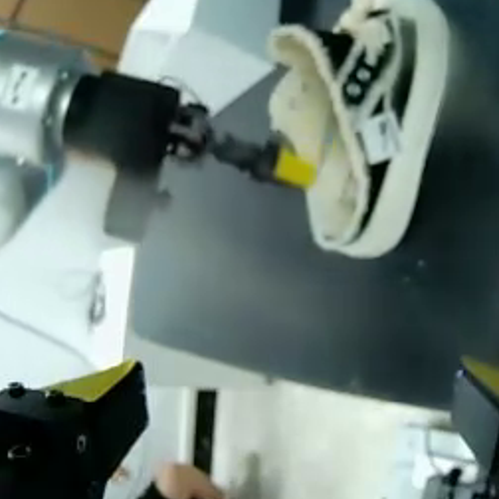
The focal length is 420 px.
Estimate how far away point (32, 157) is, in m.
0.257
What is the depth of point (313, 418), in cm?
135.0
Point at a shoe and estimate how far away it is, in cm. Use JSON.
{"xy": [355, 103], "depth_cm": 30.2}
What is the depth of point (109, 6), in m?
1.462
